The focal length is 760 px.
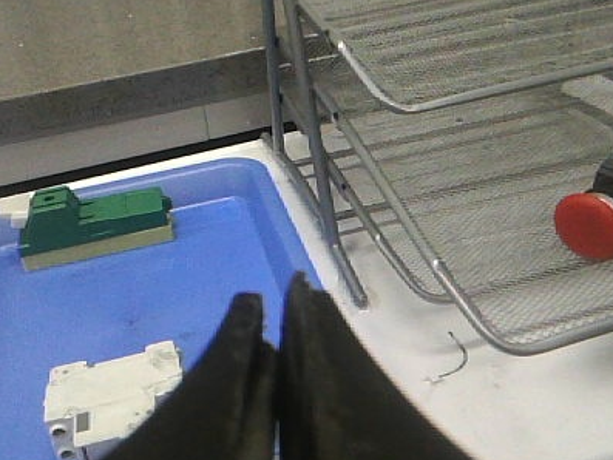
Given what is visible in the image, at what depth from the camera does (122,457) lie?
0.242 ft

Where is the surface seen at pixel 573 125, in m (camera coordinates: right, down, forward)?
(0.239, -0.094, 0.682)

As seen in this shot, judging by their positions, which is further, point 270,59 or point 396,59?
point 270,59

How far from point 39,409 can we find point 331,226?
0.758ft

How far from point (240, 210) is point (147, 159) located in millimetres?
149

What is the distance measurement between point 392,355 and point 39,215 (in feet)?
0.938

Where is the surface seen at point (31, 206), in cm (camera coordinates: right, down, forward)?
(-21.1, -1.8, 57.9)

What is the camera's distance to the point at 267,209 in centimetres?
58.9

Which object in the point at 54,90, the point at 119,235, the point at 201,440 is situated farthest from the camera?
the point at 54,90

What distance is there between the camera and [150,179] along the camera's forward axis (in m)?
0.640

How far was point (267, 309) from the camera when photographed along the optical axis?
0.529m

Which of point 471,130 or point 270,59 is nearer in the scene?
point 270,59

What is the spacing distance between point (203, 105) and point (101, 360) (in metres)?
0.301

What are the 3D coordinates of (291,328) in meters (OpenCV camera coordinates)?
(-0.002, 0.014, 0.110)

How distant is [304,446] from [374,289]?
1.497ft

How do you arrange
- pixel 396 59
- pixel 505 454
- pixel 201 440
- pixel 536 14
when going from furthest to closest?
pixel 536 14
pixel 396 59
pixel 505 454
pixel 201 440

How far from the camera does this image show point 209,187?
2.129 ft

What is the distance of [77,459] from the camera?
0.404 metres

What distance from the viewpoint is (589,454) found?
41.0 centimetres

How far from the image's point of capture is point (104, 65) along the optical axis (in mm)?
706

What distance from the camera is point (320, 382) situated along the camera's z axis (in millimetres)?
88

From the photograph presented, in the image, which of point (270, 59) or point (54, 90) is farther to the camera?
point (54, 90)

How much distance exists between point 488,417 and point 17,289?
35.5cm
